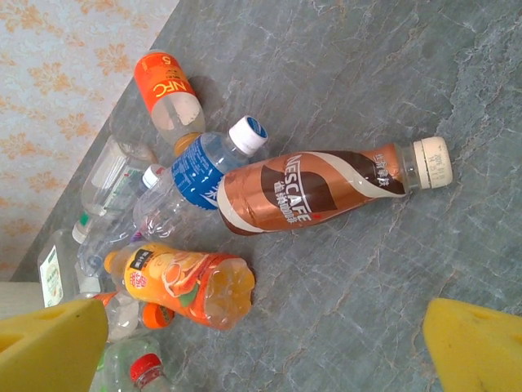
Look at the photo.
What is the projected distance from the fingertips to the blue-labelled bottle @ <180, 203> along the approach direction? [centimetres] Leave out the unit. 19.9
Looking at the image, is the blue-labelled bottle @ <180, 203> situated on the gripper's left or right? left
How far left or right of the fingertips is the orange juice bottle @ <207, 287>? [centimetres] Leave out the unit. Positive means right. -4.6
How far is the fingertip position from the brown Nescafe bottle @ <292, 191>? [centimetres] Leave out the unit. 13.4
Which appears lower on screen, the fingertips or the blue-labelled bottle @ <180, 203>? the fingertips
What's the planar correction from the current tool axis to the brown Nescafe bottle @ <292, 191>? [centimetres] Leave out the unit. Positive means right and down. 1.9, 2.3
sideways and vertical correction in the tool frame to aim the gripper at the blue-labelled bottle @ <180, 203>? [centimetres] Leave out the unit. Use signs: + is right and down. -8.0, 6.8
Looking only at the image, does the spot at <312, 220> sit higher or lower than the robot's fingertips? higher
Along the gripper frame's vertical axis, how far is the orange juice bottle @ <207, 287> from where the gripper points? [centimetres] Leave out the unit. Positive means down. 10.7
